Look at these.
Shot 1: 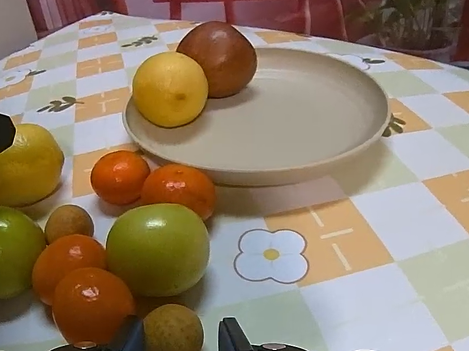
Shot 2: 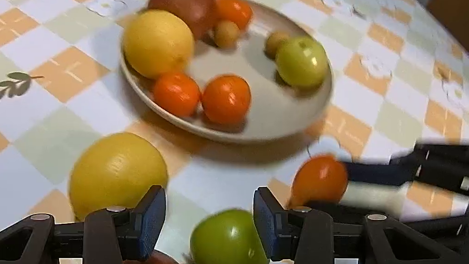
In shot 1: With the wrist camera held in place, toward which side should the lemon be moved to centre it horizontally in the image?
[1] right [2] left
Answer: 1
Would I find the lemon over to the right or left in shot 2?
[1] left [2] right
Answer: 1
